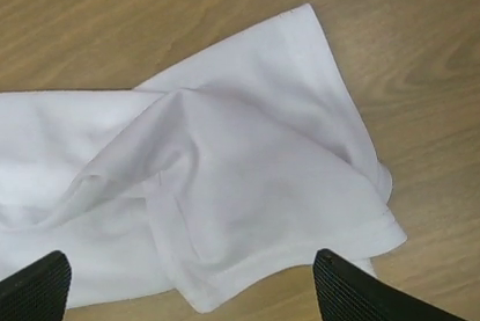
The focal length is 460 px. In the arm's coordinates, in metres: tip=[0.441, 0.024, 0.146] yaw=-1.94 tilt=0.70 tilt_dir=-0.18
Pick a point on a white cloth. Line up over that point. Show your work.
White cloth: at (205, 180)
Spot straight below the gripper: (222, 206)
Offset right in the picture: about -0.009 m
Offset up in the picture: about 0.013 m
Picture right, in the arm's axes = (cos(yaw), sin(yaw)) = (cos(-1.94), sin(-1.94)) = (-0.361, -0.933)
Picture up, in the arm's axes = (-sin(yaw), cos(yaw)) = (0.933, -0.361)
Move = offset right * picture right + offset up * picture up = -0.009 * (-0.361, -0.933) + 0.013 * (0.933, -0.361) = (0.015, 0.004) m
New position = tip + move = (0.441, 0.024) + (0.015, 0.004) = (0.456, 0.028) m
Length of the move = sqrt(0.015^2 + 0.004^2) = 0.016 m
Lined up already (within 0.02 m)? 0.016 < 0.02, so yes
